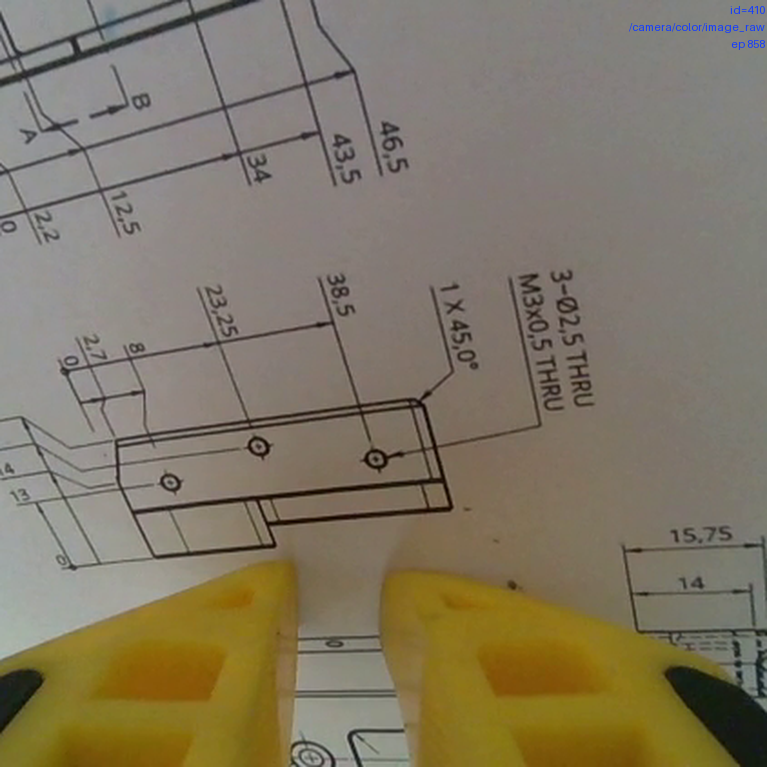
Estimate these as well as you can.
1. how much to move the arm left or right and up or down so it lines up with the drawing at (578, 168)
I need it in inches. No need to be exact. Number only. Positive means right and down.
(1, -2)
